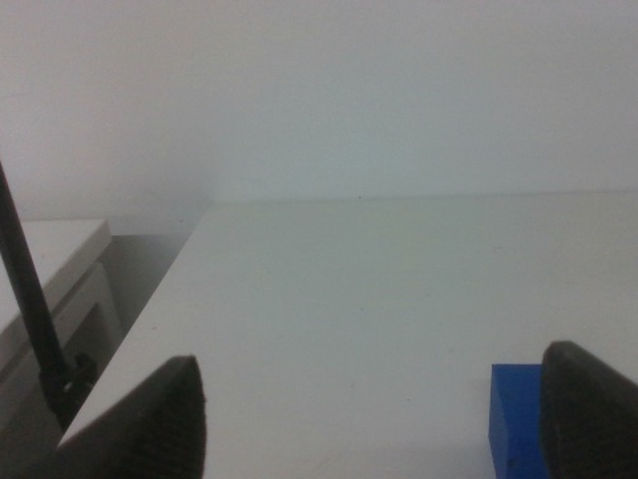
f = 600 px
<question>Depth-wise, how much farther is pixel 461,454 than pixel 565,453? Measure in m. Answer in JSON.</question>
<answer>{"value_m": 0.215}</answer>
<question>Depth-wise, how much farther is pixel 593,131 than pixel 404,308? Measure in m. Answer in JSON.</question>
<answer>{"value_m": 0.131}</answer>
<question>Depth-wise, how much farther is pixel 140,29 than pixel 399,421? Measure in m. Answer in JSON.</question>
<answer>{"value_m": 0.245}</answer>
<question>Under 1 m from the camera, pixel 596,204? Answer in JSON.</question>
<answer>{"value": true}</answer>
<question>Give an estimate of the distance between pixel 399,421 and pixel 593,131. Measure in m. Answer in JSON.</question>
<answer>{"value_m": 0.389}</answer>
